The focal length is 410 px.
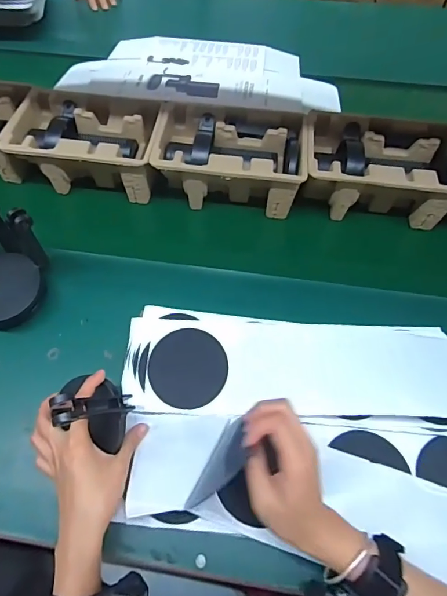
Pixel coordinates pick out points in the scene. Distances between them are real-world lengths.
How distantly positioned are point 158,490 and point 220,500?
64 millimetres

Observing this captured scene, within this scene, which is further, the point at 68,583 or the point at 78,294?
the point at 78,294

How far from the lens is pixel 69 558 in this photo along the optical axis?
0.392 metres

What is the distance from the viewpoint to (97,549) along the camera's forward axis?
0.406m

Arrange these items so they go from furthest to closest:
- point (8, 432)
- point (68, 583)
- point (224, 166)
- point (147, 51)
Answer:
point (147, 51) > point (224, 166) > point (8, 432) > point (68, 583)

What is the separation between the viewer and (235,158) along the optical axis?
1.864ft

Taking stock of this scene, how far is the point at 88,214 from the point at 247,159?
1.020 ft

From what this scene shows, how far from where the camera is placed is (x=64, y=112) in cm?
61.8

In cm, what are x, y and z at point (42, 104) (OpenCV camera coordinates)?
(-30.1, -32.3, 62.7)

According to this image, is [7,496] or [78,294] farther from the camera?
[78,294]

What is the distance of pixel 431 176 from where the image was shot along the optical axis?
0.565m

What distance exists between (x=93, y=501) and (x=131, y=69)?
65.6 centimetres

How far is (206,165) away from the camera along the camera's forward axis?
562 millimetres

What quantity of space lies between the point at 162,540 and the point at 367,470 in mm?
227

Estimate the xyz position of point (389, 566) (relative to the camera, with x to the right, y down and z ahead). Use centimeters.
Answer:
(14.0, 22.3, 39.4)

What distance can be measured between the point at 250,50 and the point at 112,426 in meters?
0.716

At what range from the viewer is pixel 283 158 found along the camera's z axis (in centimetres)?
60.1

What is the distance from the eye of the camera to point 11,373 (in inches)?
20.72

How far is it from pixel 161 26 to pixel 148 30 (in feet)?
0.153

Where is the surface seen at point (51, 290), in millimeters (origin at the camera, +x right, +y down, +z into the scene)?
(-242, -15, 567)

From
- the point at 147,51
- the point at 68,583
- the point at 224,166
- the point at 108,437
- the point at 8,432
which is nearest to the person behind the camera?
the point at 68,583

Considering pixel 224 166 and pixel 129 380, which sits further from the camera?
pixel 224 166

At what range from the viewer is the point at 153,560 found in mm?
453
